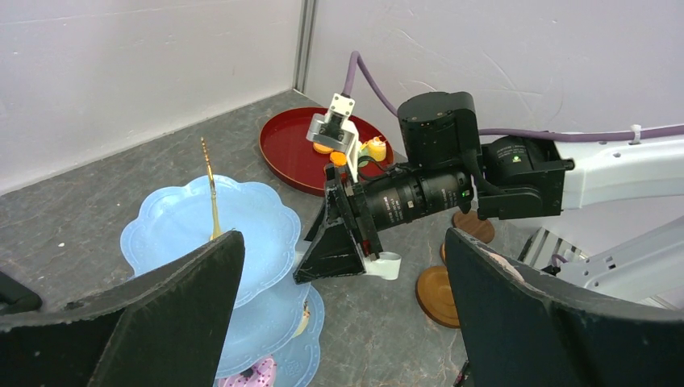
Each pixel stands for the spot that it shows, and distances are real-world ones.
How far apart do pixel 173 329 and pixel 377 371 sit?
1.464 feet

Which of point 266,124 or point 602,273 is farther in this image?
point 266,124

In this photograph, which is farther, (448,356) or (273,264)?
(448,356)

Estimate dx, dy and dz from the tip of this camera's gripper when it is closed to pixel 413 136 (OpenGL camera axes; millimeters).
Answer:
(61, 71, -166)

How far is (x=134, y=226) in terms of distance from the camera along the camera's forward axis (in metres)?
0.30

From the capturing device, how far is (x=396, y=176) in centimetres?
35.4

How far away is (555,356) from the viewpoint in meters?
0.07

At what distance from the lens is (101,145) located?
2.137 feet

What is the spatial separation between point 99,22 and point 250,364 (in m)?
0.57

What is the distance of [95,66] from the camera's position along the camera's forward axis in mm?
578

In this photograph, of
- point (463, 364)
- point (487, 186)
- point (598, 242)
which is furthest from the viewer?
point (598, 242)

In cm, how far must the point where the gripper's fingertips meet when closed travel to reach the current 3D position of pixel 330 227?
20.2

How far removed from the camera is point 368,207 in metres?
0.34

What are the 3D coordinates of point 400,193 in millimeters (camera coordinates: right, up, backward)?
(52, 1, -346)

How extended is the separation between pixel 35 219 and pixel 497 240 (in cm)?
80.5

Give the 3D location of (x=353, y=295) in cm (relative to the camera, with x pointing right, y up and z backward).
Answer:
(1.0, -15.9, -54.9)

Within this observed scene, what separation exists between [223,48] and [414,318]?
0.66 meters

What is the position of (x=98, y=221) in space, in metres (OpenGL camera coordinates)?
(-0.395, -0.042, -0.548)

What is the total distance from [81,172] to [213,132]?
0.25 metres

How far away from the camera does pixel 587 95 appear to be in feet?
1.97

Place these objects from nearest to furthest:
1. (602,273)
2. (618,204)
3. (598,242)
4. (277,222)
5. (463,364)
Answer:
(277,222), (602,273), (463,364), (618,204), (598,242)

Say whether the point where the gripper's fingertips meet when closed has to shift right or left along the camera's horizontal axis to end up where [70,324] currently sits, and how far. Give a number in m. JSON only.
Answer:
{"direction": "left", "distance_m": 0.043}

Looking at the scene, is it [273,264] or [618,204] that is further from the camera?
[618,204]

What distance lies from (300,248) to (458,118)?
0.719ft

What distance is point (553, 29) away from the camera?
0.59 meters

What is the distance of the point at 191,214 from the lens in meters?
0.34

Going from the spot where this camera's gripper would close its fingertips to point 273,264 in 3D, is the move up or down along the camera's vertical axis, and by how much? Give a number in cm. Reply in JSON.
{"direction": "down", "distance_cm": 4.7}
